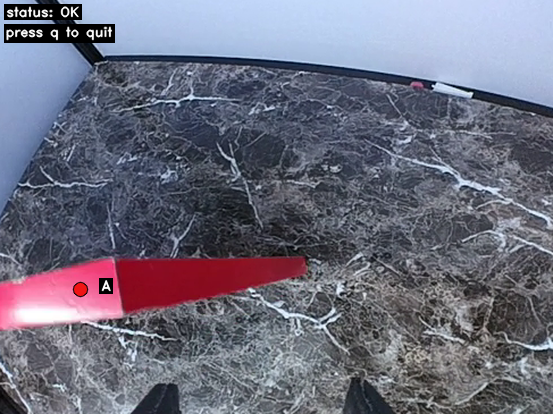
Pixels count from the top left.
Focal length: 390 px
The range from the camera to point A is 13.4 centimeters.
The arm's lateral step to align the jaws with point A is 6.9 centimeters to the left.
